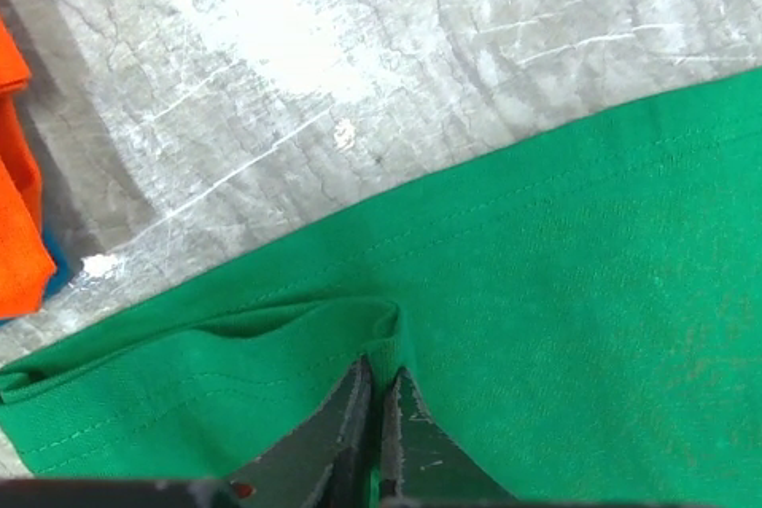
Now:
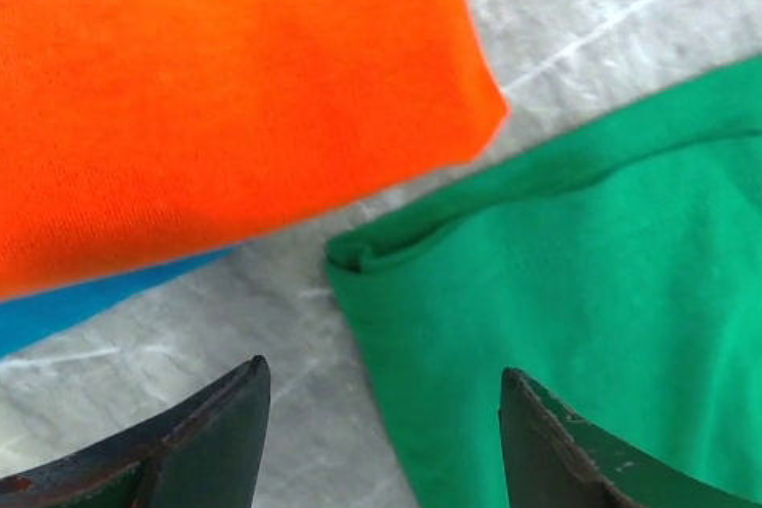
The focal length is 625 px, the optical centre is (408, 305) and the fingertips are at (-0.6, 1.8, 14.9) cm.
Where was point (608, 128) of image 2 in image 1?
[284, 249]
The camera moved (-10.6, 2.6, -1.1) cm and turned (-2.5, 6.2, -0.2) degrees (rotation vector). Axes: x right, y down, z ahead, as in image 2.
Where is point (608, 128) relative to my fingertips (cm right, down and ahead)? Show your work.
In image 1: (284, 249)
Lens distortion: small
Corrected for the turn = (284, 249) rotated by (2.5, -6.2, 0.2) degrees = (211, 219)
Disparity in x = 211 - 608 = -397 px
Pixels from centre = 211 - 408 = -197 px
Depth = (focal length * move right - pixels from centre * move ahead) / disparity = (625 * (-10.6) - (-197) * (-1.1)) / (-397) = (-6625 - 216.7) / (-397) = -6841.7 / (-397) = 17.2 cm
Right of the camera = (x - centre x) * depth / focal length = (608 - 408) * 17.2 / 625 = 5.5 cm
Down from the camera = (y - centre y) * depth / focal length = (128 - 305) * 17.2 / 625 = -4.9 cm
Offset = (right, down, depth) - fingertips = (5.5, -4.9, 17.2) - (-0.6, 1.8, 14.9) = (6.1, -6.7, 2.3) cm
If I closed now, would that point be between the fingertips? no
